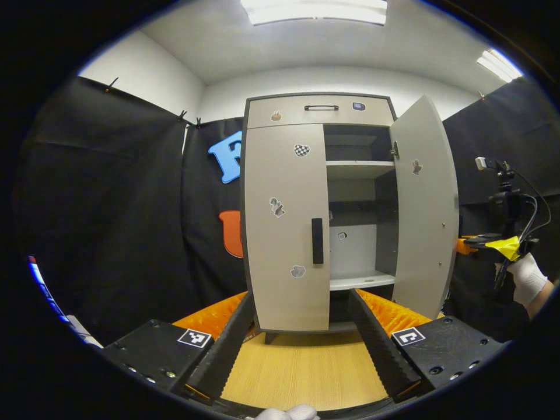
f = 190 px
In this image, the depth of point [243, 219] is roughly 55.1 centimetres.
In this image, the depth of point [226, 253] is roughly 106.9 centimetres.
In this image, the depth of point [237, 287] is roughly 107.2 centimetres.
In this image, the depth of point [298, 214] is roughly 53.3 centimetres.
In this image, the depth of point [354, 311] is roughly 12.2 centimetres.
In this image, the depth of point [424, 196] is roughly 34.5 centimetres.
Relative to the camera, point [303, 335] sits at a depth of 67.2 centimetres.
